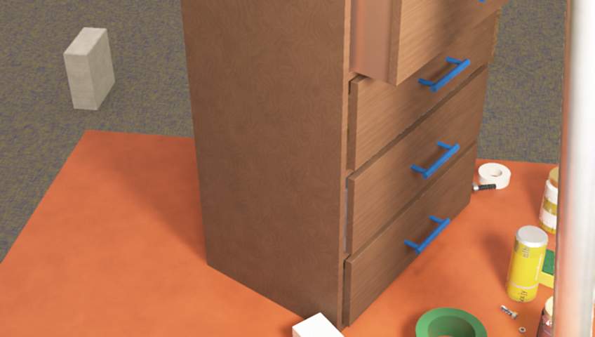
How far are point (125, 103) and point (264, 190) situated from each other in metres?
2.400

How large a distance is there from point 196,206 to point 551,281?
0.687 meters

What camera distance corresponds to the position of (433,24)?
3.571 feet

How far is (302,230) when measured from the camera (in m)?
1.297

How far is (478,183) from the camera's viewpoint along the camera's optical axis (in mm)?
1713

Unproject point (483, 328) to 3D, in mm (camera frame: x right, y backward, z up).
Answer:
(296, -1325, -254)

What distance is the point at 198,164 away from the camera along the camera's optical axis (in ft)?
4.552

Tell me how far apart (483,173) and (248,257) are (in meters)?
0.565

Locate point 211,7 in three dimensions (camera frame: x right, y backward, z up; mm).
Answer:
(-122, -1182, 229)

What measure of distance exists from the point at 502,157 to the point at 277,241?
205.7cm

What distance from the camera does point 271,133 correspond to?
1.232 m

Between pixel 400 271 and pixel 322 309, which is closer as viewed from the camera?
pixel 322 309

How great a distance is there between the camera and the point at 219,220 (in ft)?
4.678

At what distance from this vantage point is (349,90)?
4.486 feet

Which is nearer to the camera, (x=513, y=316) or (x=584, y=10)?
(x=584, y=10)

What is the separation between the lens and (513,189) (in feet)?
5.566

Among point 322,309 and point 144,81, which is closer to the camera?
point 322,309
